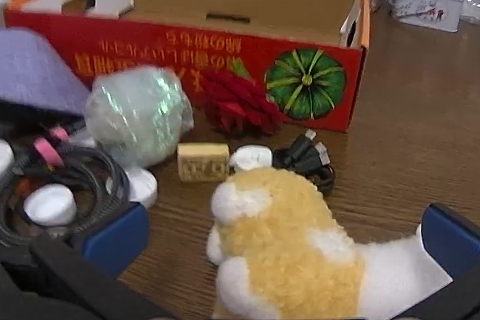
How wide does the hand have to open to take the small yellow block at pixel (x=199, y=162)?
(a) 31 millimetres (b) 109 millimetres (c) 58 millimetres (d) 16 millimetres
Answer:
a
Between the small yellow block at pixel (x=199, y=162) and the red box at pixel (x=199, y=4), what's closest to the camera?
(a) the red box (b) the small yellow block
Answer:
b
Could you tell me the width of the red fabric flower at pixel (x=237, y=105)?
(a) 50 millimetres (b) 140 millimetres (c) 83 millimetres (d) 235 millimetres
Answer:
a
